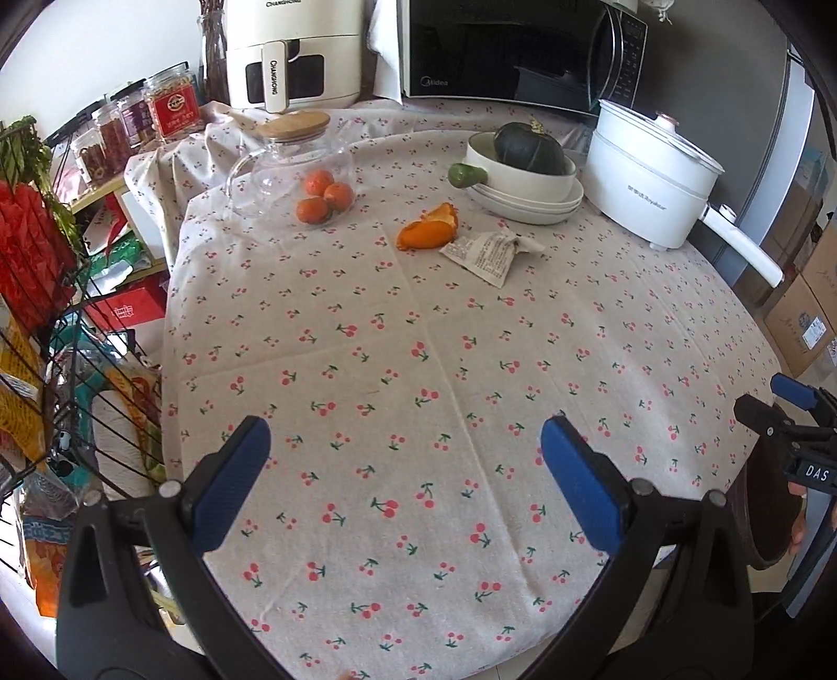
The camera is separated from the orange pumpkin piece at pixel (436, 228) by thirteen inches.
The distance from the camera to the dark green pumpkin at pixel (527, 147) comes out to thirteen inches.
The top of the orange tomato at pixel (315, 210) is one inch above the table.
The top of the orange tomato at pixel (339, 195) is one inch above the table.
